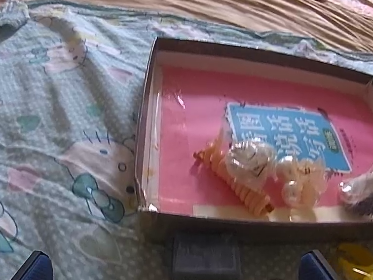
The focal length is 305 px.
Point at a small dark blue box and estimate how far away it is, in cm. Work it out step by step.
Location: (206, 260)
Edge pixels: (171, 259), (240, 259)
Apparent size = 240 - 171 = 69 px
True size ~ 4.2 cm
Distance = focal length * true size / apparent size = 305 * 4.2 / 69 = 18.6 cm
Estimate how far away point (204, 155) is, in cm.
24.3
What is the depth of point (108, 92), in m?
0.28
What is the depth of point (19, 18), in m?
0.40
